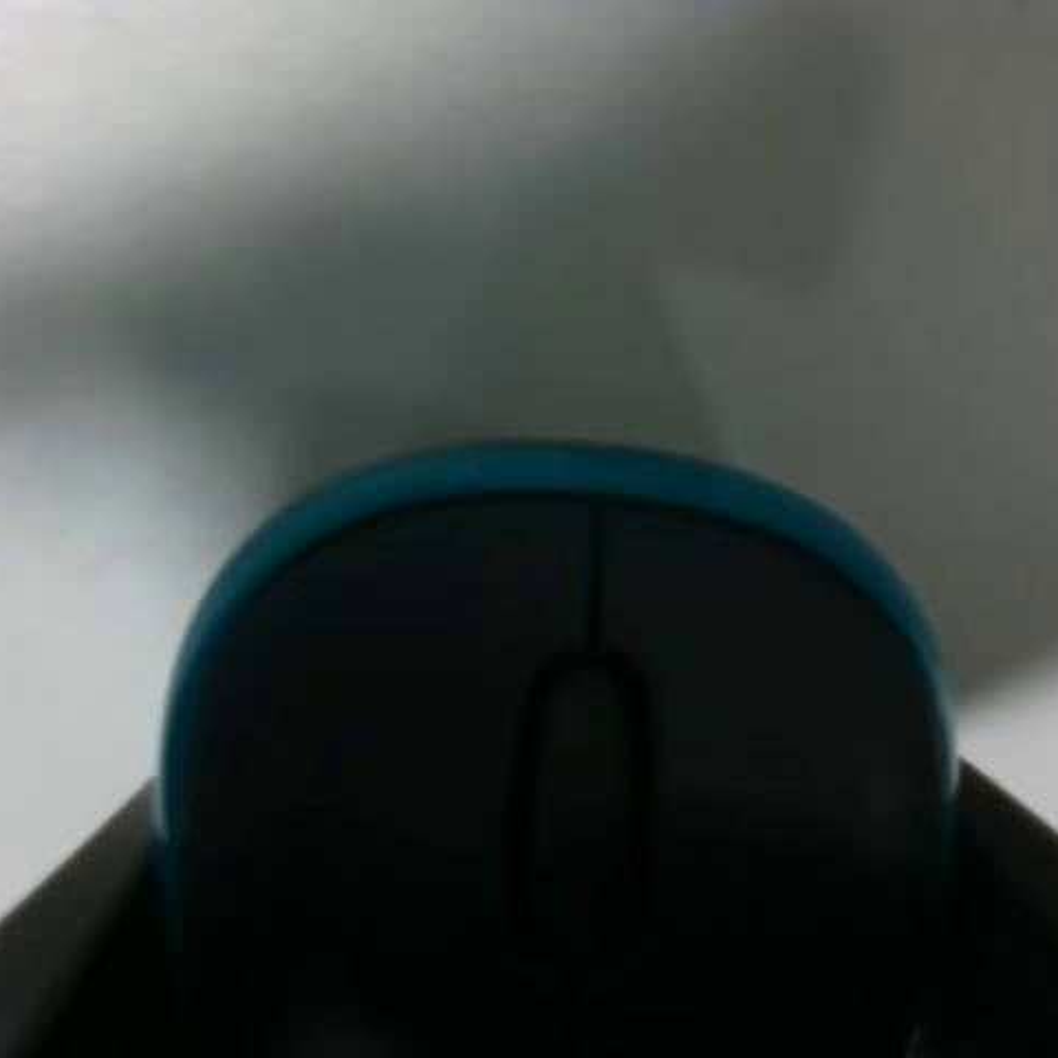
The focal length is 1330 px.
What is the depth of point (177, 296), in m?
0.109
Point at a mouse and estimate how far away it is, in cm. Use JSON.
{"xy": [558, 739], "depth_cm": 8.1}
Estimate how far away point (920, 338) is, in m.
0.115
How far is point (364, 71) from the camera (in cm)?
9.9
